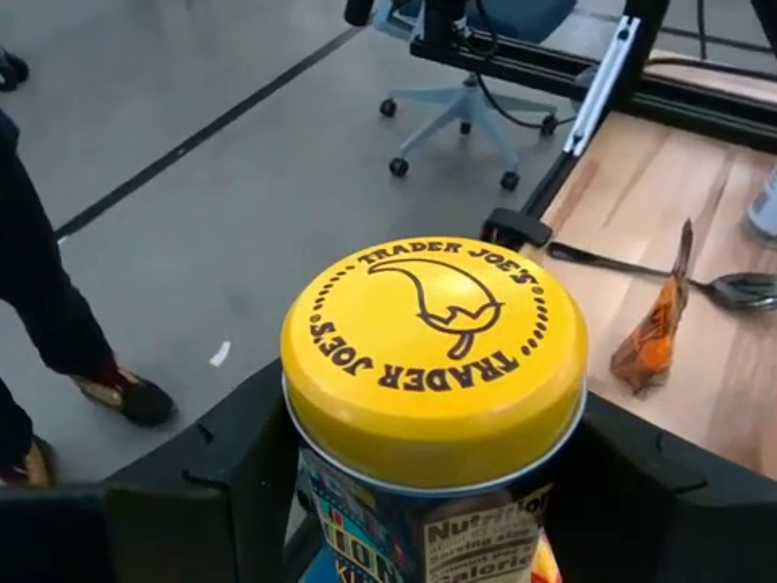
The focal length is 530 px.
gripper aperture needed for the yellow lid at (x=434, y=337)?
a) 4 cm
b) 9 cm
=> a
